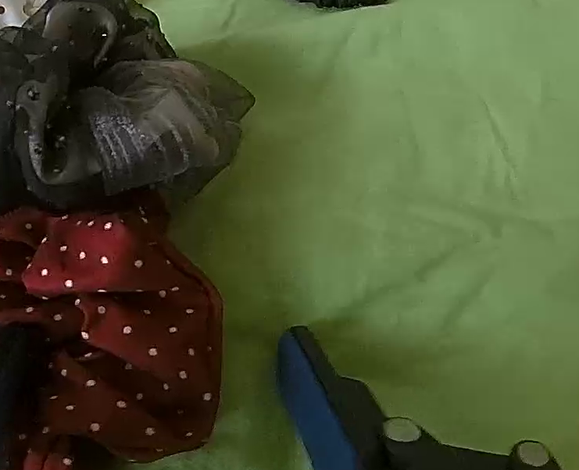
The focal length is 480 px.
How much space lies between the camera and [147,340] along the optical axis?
92 millimetres

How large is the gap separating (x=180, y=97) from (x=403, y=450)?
0.081 m

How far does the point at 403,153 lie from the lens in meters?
0.152

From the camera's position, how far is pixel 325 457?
7.9 centimetres

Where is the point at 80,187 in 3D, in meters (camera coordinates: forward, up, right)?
(0.091, 0.010, -0.042)

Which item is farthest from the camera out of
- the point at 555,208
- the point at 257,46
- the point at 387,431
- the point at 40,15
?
the point at 257,46

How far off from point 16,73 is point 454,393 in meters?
0.130

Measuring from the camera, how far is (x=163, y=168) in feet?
0.312

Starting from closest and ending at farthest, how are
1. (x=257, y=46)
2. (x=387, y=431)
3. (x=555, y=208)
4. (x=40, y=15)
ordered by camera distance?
1. (x=387, y=431)
2. (x=40, y=15)
3. (x=555, y=208)
4. (x=257, y=46)

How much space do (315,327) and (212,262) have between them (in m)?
0.033

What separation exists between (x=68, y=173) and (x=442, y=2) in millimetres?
177

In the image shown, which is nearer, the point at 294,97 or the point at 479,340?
the point at 479,340

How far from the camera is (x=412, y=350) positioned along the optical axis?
0.121 m

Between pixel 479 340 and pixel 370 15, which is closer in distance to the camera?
pixel 479 340

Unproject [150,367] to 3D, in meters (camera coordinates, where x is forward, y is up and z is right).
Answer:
(0.091, -0.027, -0.027)

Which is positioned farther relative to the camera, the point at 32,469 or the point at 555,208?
the point at 555,208

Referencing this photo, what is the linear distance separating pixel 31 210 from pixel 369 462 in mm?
90

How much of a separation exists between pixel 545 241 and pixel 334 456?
10.1cm

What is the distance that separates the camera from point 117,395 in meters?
0.087

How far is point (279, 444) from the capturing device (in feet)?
0.349

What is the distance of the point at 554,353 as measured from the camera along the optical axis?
0.387 feet

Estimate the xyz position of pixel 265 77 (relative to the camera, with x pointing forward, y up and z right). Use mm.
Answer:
(167, 56, -7)

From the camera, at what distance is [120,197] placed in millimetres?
101
